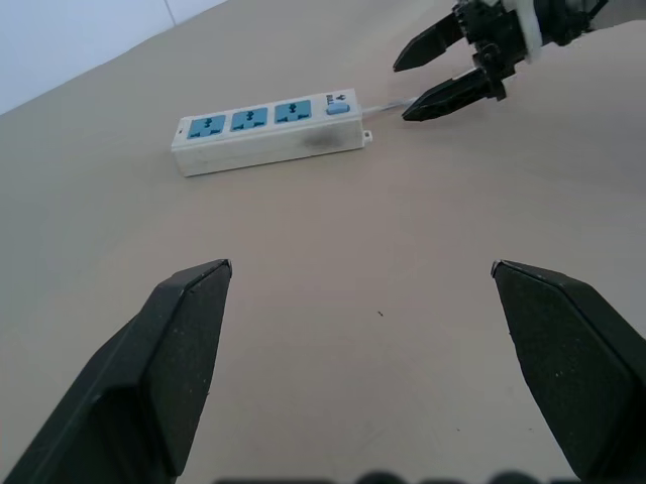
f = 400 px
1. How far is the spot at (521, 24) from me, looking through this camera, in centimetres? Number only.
29.7
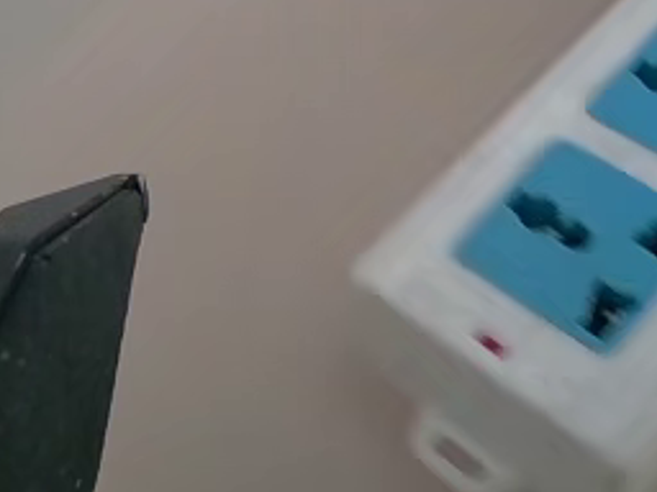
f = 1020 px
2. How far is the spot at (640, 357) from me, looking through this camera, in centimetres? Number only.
16.7
